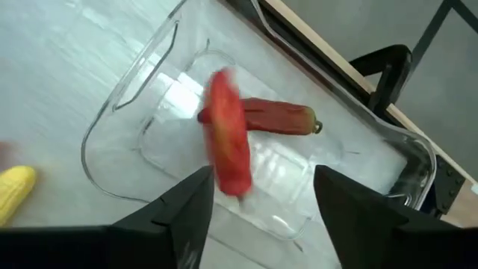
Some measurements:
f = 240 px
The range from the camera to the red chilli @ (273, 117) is 25.3 centimeters.
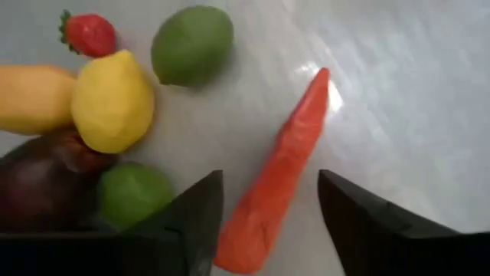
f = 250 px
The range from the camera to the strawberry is 17.4 centimeters.
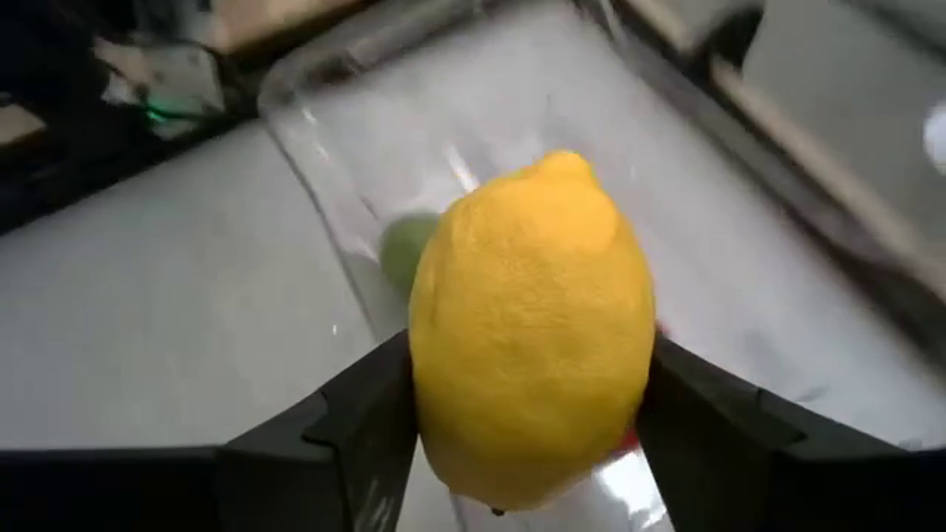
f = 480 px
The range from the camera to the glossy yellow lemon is 8.0 centimeters.
